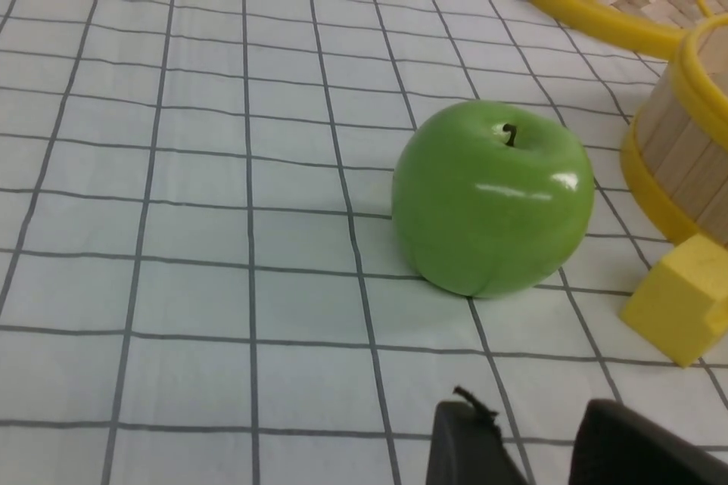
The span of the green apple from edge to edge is 7.6 centimetres.
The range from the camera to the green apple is 25.0 centimetres.
